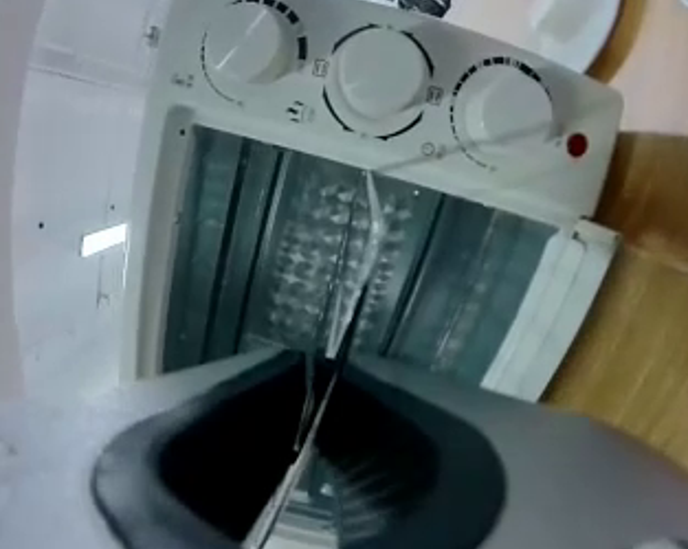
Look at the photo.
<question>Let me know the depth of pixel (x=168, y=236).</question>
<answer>About 175 mm from the camera.</answer>
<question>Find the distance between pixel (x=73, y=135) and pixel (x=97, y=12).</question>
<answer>approx 1174 mm</answer>
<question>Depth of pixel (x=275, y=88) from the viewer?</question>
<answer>The depth is 136 mm.</answer>
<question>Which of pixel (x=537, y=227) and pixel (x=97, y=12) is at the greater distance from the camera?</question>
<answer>Pixel (x=97, y=12) is farther.</answer>
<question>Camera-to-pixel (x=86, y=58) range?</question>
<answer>About 2001 mm.</answer>
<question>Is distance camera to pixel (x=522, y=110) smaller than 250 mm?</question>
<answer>yes</answer>
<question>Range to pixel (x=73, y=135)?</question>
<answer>Estimated at 2252 mm.</answer>
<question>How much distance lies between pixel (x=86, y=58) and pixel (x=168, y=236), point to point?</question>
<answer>About 3376 mm, straight-line.</answer>
